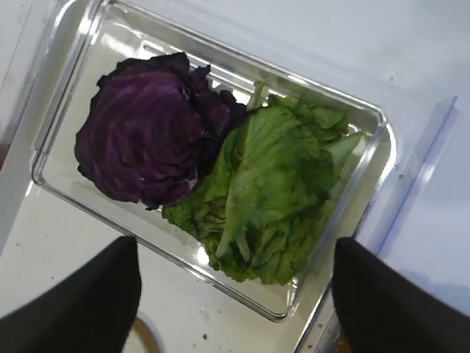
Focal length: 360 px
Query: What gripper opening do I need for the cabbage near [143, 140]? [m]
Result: 0.094
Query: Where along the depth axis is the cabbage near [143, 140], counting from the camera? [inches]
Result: 8.9
